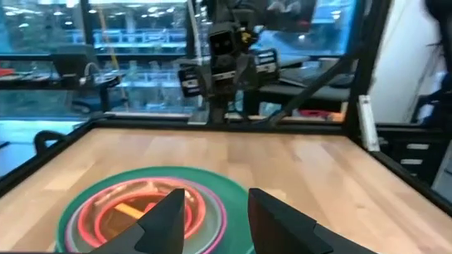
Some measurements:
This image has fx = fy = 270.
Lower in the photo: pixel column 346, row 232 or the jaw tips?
Pixel column 346, row 232
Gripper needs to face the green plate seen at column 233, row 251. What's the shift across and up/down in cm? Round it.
Right 4 centimeters, down 16 centimeters
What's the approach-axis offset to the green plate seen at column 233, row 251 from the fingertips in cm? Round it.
~16 centimeters
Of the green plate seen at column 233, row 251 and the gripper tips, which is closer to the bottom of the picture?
The green plate seen at column 233, row 251
